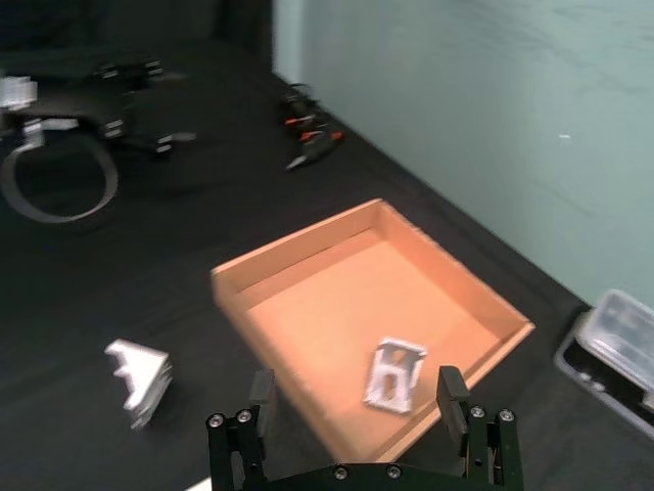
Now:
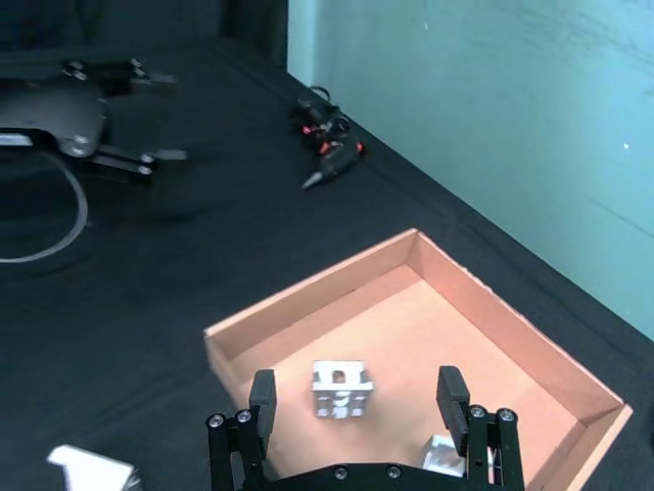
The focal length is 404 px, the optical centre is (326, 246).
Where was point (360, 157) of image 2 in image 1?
[337, 143]
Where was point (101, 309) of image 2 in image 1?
[129, 259]
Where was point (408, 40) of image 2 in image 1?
[383, 42]
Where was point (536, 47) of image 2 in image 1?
[491, 50]
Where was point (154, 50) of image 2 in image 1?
[154, 50]
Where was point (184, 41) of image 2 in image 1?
[180, 41]
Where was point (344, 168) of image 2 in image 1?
[323, 153]
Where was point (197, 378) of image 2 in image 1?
[207, 308]
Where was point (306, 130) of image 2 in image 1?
[290, 121]
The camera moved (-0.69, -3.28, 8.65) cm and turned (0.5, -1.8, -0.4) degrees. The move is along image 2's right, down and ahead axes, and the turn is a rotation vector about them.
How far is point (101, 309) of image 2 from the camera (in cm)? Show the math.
In image 1: (129, 259)
Lens distortion: small
Corrected for the turn = (129, 259) rotated by (-0.5, 1.8, 0.4) degrees = (144, 261)
Shift in y = 261 - 309 = -48 px
Pixels from centre = 261 - 246 = 15 px
Depth = (focal length · move down - pixels from centre · move ahead) / shift = (404 · (-3.28) - 15 · 8.65) / (-48) = (-1325.12 - 129.75) / (-48) = -1454.87 / (-48) = 30.3 cm
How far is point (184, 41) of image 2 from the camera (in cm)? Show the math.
In image 1: (180, 41)
Lens distortion: small
Corrected for the turn = (180, 41) rotated by (-0.5, 1.8, 0.4) degrees = (196, 47)
Shift in x = 196 - 184 = 12 px
Pixels from centre = 196 - 326 = -130 px
Depth = (focal length · move right - pixels from centre · move ahead) / shift = (404 · (-0.69) - (-130) · 8.65) / 12 = (-278.76 - (-1124.5)) / 12 = 845.74 / 12 = 70.5 cm
